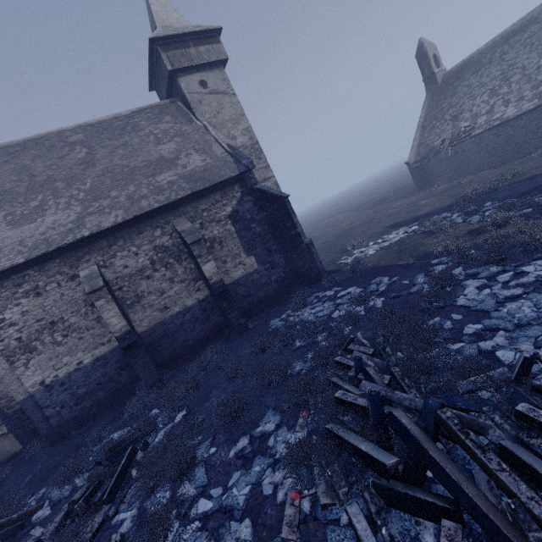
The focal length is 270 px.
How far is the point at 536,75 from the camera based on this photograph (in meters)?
18.3

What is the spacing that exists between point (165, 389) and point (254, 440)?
5583mm

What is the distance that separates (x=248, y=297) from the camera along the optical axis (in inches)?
556

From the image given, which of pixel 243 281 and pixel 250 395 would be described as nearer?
pixel 250 395

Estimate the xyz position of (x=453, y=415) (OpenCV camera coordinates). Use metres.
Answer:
(2.43, 1.92, 3.61)

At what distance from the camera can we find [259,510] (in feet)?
14.3

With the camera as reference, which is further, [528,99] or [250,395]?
[528,99]

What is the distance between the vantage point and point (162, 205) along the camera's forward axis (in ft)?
40.0

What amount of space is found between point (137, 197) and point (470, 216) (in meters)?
15.6

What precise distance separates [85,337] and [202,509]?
940cm

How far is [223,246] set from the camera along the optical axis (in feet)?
45.0

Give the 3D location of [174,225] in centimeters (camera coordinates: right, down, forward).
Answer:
(-453, -213, 1277)

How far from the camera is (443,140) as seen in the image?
23062mm

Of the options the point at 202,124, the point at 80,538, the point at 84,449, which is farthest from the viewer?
the point at 202,124

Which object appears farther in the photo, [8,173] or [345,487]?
[8,173]

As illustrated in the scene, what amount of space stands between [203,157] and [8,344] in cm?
1171

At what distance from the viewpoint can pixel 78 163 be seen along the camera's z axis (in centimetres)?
1331

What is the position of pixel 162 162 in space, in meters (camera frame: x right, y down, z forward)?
(-5.59, -5.59, 13.93)

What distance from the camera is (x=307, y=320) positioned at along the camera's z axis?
10.3 metres

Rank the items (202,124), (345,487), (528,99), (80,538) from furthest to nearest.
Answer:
(528,99)
(202,124)
(80,538)
(345,487)

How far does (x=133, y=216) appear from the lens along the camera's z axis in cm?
1175

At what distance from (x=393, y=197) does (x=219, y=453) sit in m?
33.5

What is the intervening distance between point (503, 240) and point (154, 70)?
784 inches
